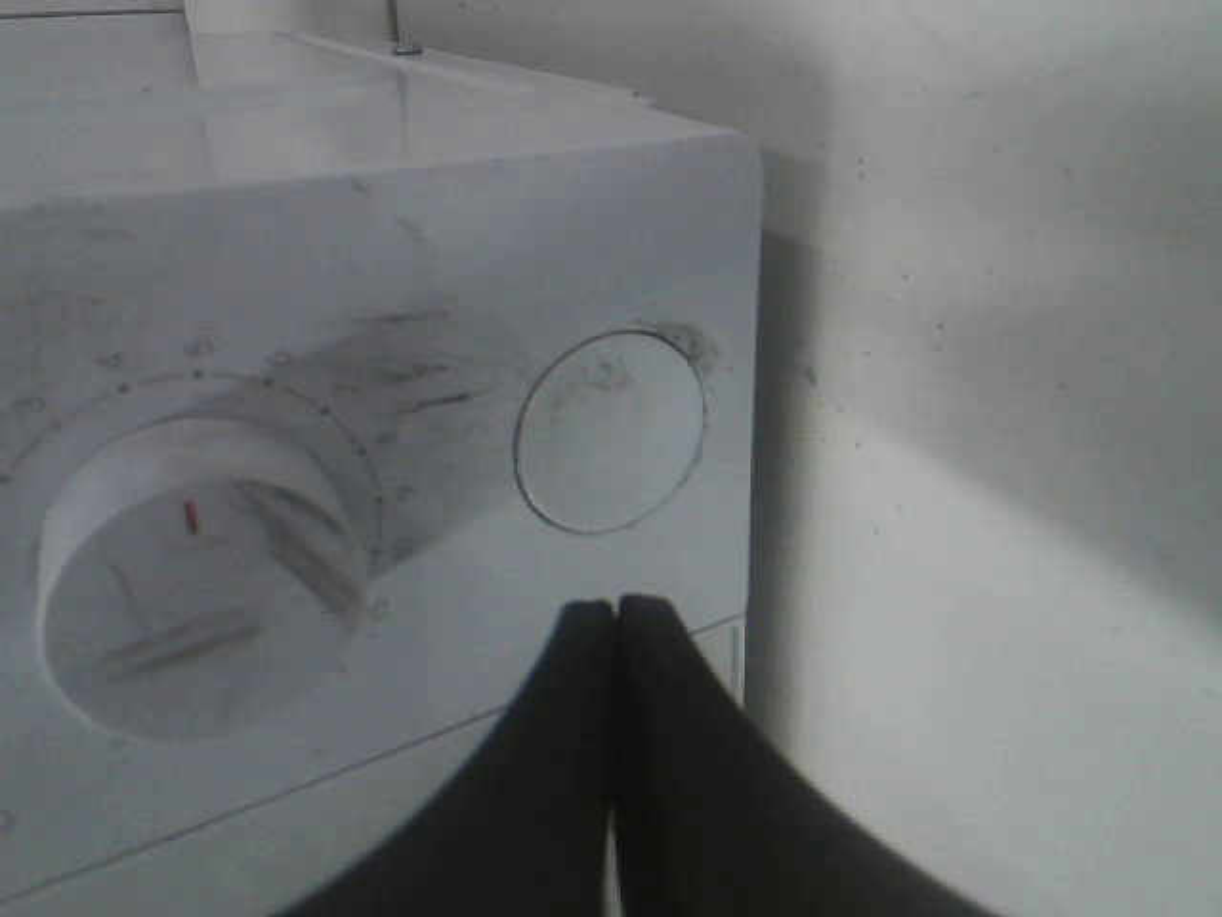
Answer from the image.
Question: How broad is the round button at <611, 432>?
(1) 0.073 meters (2) 0.017 meters (3) 0.036 meters (4) 0.149 meters
Answer: 3

